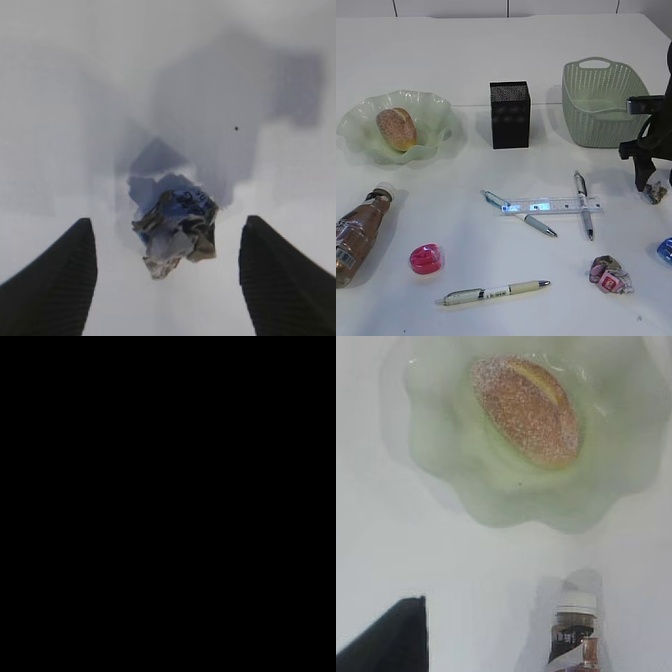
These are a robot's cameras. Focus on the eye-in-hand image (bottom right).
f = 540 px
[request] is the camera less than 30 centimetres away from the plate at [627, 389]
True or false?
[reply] false
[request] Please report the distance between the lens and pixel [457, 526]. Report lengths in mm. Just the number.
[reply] 469
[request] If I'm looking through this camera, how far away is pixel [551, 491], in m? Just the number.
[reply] 0.474
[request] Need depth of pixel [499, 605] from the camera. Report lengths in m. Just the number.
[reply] 0.455
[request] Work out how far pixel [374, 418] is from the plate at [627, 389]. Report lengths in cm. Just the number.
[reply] 22.3
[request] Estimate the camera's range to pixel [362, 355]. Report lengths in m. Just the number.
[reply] 0.500
